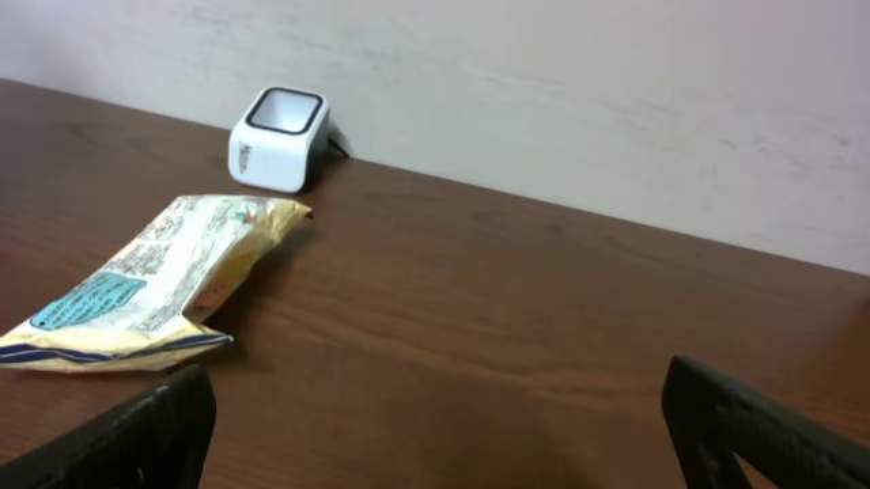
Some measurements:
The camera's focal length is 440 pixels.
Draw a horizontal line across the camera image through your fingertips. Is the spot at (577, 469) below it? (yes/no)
yes

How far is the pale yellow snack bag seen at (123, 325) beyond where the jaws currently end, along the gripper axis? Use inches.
about 5.2 inches

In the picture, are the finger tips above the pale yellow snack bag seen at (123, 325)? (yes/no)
no

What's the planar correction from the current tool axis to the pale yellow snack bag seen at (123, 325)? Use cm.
17.5 centimetres left, then 7.4 centimetres down

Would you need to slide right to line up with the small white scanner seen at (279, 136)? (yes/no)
no

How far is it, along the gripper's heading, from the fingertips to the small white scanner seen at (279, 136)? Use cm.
about 41.3 centimetres

